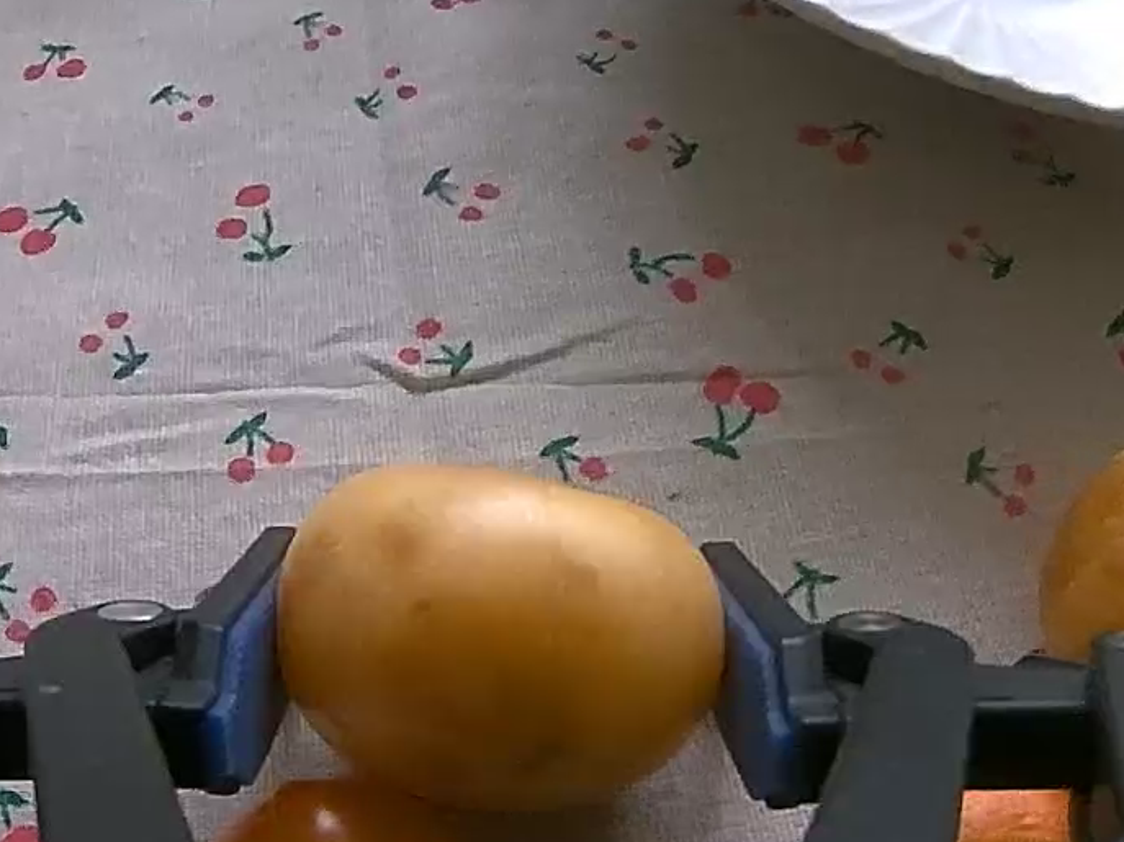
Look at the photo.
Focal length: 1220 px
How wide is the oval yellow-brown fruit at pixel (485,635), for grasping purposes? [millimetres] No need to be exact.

Roughly 46 mm.

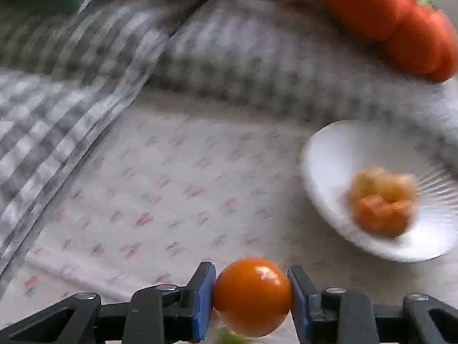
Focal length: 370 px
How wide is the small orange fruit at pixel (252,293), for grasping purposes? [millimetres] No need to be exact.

Roughly 29 mm.

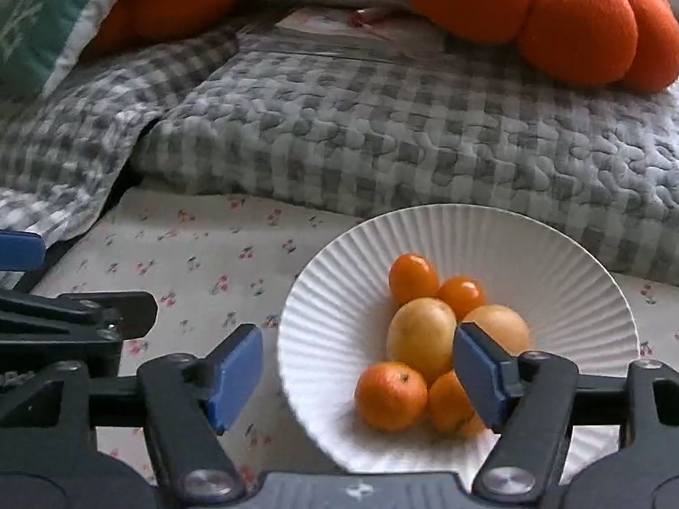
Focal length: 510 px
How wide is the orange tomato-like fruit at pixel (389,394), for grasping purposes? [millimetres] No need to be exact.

Roughly 38 mm.

